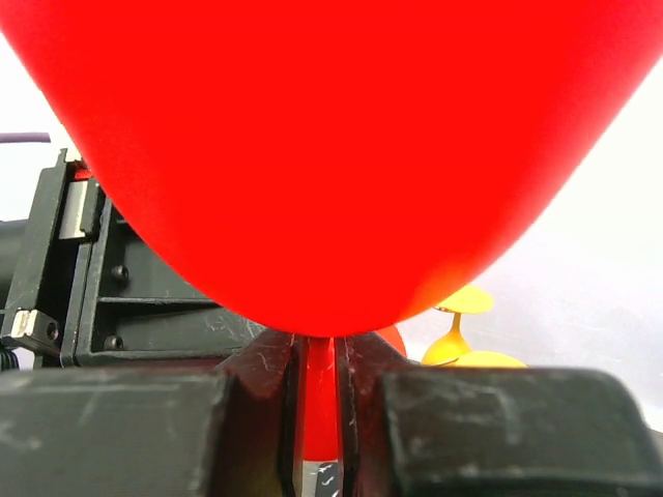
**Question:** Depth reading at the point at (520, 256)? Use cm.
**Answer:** 71.2

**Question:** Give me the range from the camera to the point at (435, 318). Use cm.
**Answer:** 83.2

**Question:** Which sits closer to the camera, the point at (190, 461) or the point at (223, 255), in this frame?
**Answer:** point at (190, 461)

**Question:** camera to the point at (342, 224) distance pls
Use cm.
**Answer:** 6.6

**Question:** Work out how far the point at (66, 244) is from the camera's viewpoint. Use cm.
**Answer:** 16.1

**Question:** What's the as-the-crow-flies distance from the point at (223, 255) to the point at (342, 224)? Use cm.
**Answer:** 2.3

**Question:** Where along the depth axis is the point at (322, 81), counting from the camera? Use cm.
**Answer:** 5.0

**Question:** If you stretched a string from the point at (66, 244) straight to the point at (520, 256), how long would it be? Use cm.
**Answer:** 70.9

